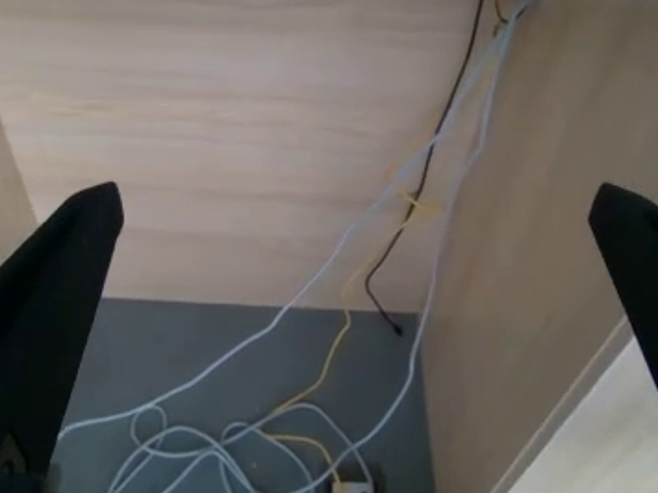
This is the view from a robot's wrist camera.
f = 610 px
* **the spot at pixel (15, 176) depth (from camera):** 1.11 meters
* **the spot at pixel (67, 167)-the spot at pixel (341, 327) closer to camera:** the spot at pixel (67, 167)
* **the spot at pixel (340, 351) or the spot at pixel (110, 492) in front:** the spot at pixel (110, 492)
